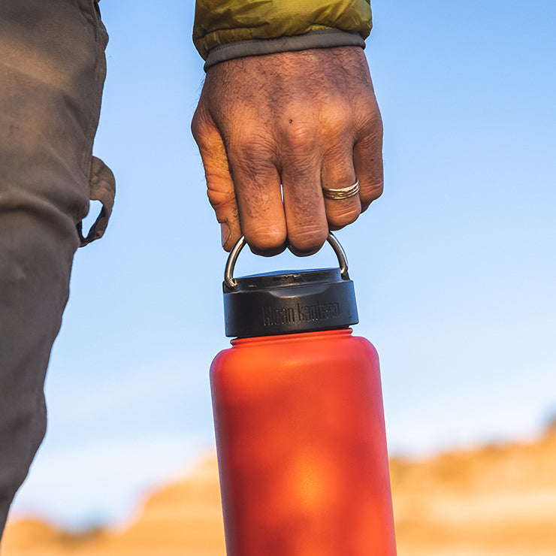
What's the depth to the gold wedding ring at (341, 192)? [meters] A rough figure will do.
Around 0.65 m.
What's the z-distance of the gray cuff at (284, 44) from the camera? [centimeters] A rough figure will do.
Around 63 cm.
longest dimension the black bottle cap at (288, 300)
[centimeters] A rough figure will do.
Around 7 cm.
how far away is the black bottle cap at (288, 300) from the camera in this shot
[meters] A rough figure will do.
Around 0.65 m.
